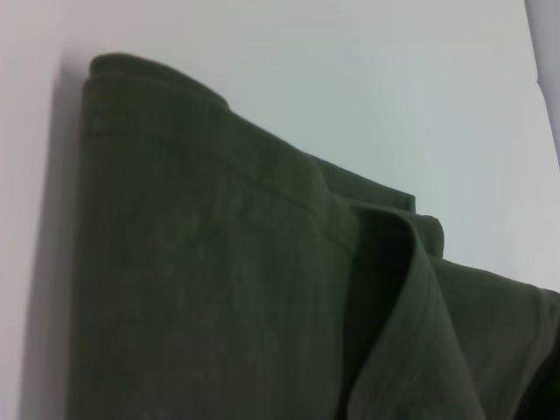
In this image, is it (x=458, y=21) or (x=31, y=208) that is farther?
(x=458, y=21)

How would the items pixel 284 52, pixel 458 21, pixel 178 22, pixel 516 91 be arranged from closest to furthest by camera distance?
1. pixel 178 22
2. pixel 284 52
3. pixel 458 21
4. pixel 516 91

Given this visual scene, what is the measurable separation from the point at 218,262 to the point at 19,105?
75 millimetres

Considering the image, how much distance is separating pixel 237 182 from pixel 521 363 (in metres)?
0.164

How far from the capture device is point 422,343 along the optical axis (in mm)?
196

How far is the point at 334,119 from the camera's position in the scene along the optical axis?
293 mm

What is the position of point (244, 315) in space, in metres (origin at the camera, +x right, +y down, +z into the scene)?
(-0.009, 0.031, 0.160)

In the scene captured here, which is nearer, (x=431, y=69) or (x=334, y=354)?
(x=334, y=354)

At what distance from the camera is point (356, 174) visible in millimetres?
285

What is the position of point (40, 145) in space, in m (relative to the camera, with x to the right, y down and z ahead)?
(-0.070, -0.020, 0.161)

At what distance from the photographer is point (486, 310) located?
0.239m

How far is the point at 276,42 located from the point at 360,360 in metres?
0.158

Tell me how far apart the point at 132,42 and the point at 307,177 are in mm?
81

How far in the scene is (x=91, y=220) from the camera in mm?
146

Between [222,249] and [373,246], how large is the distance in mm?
83

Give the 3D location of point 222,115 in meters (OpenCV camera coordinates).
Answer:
(-0.016, -0.031, 0.169)

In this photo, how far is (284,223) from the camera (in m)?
0.181

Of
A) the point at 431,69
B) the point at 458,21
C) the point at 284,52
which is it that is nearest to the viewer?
the point at 284,52

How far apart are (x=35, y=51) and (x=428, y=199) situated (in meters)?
0.267

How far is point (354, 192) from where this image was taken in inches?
11.02

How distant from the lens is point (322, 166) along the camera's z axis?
0.264 m

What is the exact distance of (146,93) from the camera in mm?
156
